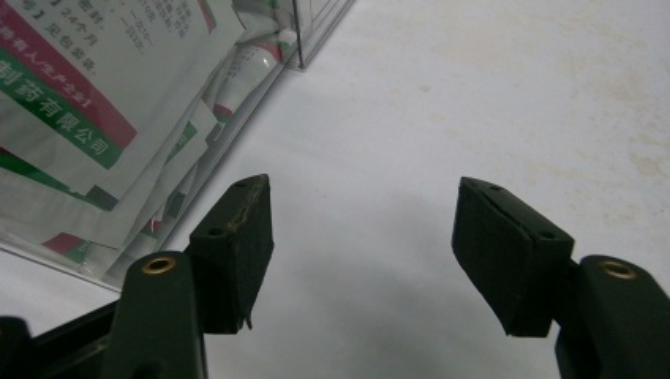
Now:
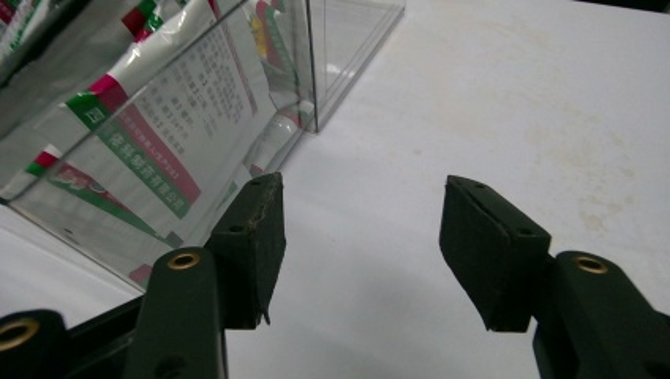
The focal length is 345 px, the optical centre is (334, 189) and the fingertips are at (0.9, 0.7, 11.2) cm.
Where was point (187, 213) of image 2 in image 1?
[117, 161]
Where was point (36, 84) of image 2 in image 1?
out of view
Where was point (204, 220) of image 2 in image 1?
[148, 171]
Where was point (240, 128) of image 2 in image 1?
[191, 46]
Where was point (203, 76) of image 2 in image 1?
out of view
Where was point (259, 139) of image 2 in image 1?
[225, 70]
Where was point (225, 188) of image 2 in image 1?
[176, 131]
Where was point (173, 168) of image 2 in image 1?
[78, 90]
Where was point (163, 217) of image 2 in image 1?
[76, 164]
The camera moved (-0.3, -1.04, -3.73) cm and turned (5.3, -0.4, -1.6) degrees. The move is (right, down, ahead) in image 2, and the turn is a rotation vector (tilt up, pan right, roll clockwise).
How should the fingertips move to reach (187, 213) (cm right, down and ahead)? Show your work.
Same point in image 1: (117, 161)
Lens distortion: small
Corrected for the turn = (117, 161) rotated by (-5.3, 0.4, 1.6) degrees = (122, 187)
Parallax in x = 122 - 187 = -65 px
Pixels from centre = 122 - 334 = -212 px
Depth = (focal length * move right - pixels from centre * move ahead) / parallax = (345 * (-0.3) - (-212) * (-3.73)) / (-65) = (-103.5 - 790.76) / (-65) = -894.26 / (-65) = 13.8 cm
Right of the camera = (x - centre x) * depth / focal length = (187 - 334) * 13.8 / 345 = -5.9 cm
Down from the camera = (y - centre y) * depth / focal length = (213 - 189) * 13.8 / 345 = 1.0 cm
Offset = (right, down, depth) - fingertips = (-5.9, 1.0, 13.8) - (0.9, 0.7, 11.2) = (-6.8, 0.3, 2.6) cm
Is that point where the fingertips would close? no
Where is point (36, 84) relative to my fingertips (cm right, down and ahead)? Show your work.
Same point in image 1: out of view, so can't triangulate
Depth: about 9.7 cm
Right of the camera = (x - centre x) * depth / focal length = (36 - 334) * 9.7 / 345 = -8.4 cm
Down from the camera = (y - centre y) * depth / focal length = (84 - 189) * 9.7 / 345 = -3.0 cm
Offset = (right, down, depth) - fingertips = (-8.4, -3.0, 9.7) - (0.9, 0.7, 11.2) = (-9.3, -3.7, -1.5) cm
Is that point where the fingertips would close? no
